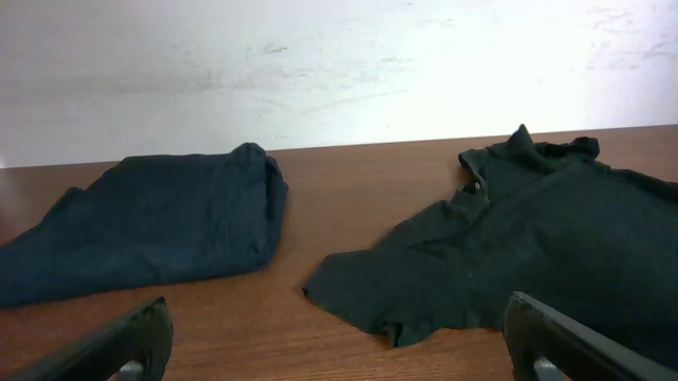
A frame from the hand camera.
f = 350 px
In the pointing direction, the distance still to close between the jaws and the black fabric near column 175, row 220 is 24.8 cm.
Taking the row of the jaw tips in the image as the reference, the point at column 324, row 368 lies below it.
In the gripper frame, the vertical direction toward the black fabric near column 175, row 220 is down.
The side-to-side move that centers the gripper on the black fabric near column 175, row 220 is 17.8 cm to the left.
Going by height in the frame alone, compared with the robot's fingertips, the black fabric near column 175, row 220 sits higher.
